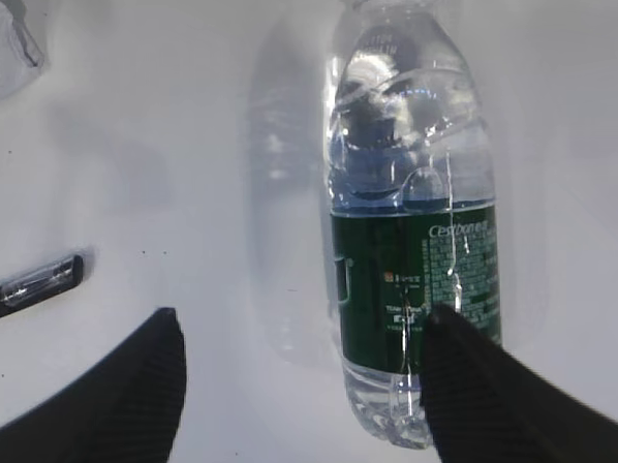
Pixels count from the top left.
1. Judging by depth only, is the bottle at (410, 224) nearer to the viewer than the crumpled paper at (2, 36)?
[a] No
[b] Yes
b
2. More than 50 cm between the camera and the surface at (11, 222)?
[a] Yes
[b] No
b
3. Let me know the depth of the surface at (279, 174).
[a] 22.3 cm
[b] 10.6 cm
a
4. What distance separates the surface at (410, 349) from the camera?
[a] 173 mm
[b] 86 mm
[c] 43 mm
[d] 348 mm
a
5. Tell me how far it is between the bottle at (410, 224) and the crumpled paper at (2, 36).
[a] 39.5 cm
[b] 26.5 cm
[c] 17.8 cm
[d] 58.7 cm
c
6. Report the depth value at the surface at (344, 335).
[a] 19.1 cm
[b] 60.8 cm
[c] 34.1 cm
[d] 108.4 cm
a
